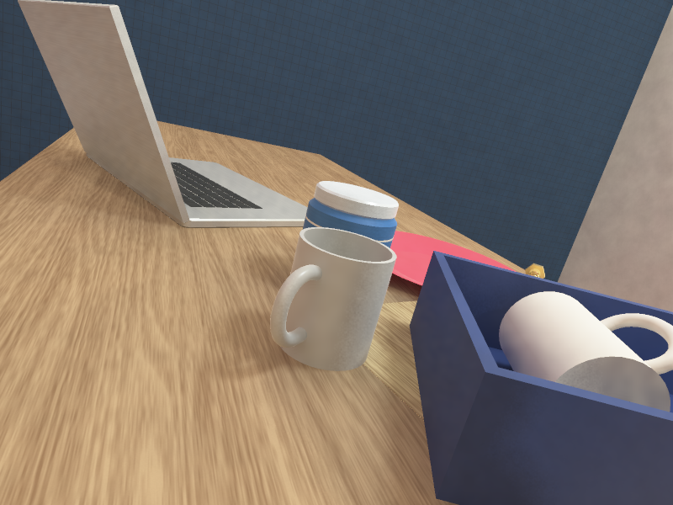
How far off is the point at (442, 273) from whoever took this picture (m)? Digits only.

0.342

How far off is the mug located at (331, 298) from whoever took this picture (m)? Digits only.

0.298

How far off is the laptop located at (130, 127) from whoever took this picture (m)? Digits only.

0.504

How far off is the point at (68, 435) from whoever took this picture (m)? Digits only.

0.210

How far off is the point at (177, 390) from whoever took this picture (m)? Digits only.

0.258

